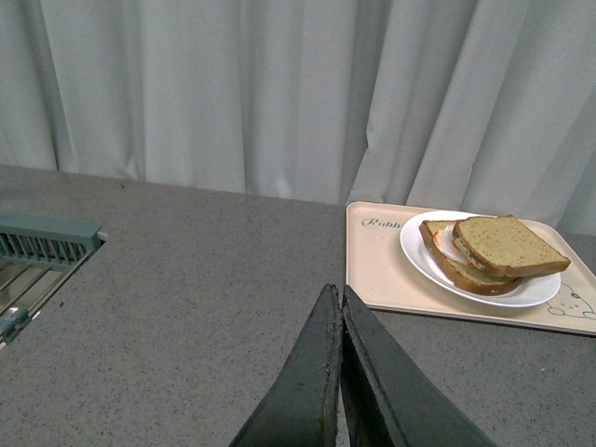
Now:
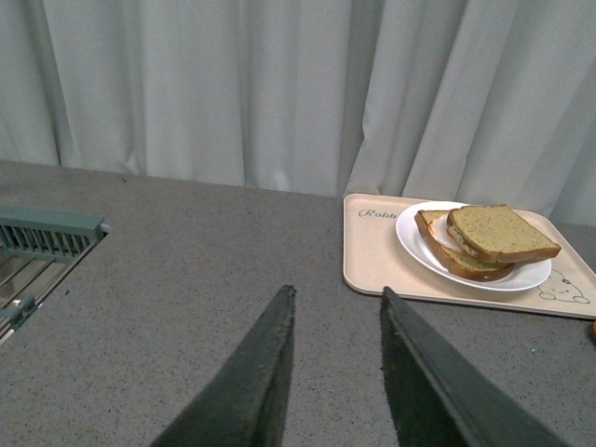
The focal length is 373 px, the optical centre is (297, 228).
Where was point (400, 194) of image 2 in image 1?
[405, 202]
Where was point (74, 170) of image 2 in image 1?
[72, 176]
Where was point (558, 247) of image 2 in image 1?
[567, 260]
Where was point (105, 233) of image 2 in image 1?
[102, 241]
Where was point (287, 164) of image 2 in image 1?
[289, 171]
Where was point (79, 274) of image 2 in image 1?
[75, 285]
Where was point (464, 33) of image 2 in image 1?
[472, 39]
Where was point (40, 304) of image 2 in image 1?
[34, 316]
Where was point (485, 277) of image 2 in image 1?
[492, 291]
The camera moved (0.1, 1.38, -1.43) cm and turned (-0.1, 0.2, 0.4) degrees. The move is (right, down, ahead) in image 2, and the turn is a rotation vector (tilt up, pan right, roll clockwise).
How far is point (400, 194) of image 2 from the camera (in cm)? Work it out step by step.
In image 1: (405, 202)
Lens distortion: small
Corrected for the turn = (405, 202) rotated by (0.1, -0.2, -0.4) degrees = (403, 201)
Parallax in y = 201 - 194 = 7 px, too small to triangulate
Depth ≈ 71.4 cm
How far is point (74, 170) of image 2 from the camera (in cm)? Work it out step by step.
In image 1: (72, 176)
Lens distortion: small
Corrected for the turn = (72, 176) rotated by (0.1, -0.2, -0.4) degrees = (70, 177)
Parallax in y = 177 - 170 = 7 px, too small to triangulate
Depth ≈ 75.6 cm
